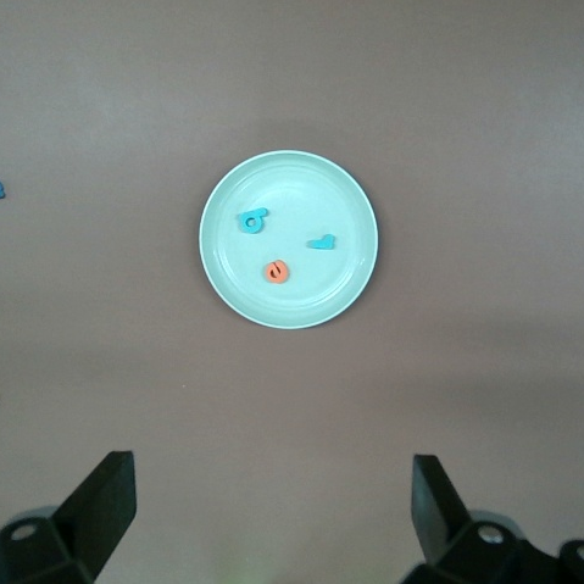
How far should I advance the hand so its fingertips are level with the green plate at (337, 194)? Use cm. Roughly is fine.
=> 38cm
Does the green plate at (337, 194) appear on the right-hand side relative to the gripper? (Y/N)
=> Y
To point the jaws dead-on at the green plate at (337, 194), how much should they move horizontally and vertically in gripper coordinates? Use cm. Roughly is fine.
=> right 5cm / up 13cm
